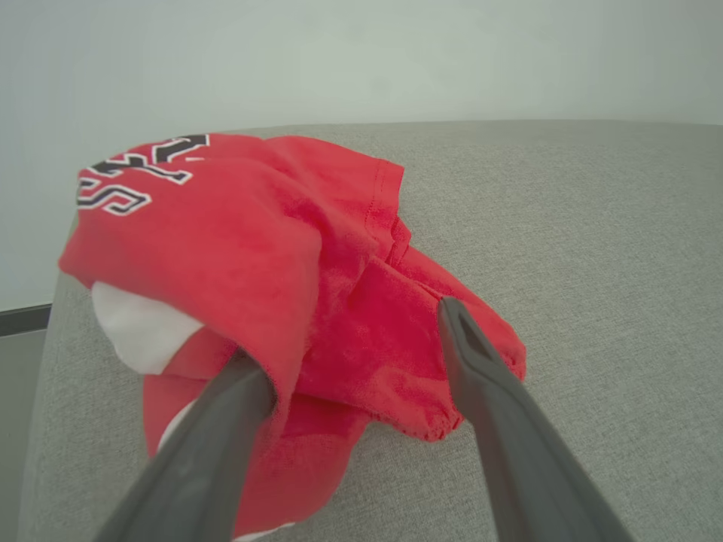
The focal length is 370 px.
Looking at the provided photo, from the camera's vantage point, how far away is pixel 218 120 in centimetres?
40.8

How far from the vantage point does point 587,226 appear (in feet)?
0.909

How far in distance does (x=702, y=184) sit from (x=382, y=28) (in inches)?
13.71

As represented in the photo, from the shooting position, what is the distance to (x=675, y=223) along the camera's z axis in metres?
0.294

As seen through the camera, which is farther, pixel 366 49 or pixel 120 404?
pixel 366 49

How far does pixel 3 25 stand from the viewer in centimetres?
30.6

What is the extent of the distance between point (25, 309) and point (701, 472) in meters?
0.765

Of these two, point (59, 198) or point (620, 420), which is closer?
point (620, 420)

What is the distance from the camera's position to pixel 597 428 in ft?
0.566

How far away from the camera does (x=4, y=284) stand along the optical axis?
506mm

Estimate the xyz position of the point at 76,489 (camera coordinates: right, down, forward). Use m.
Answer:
(-0.116, 0.089, 0.144)

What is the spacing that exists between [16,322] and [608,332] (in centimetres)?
73.1

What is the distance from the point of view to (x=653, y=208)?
0.995ft

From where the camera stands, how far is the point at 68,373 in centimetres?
18.0

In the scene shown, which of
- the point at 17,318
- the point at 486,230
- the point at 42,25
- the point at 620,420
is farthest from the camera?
the point at 17,318

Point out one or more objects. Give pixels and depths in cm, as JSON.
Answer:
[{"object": "grey fabric seat", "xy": [651, 302], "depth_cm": 23.5}]

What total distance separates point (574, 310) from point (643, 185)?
18.9 centimetres

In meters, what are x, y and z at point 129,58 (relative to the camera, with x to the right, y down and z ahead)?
(-0.209, -0.192, 0.348)
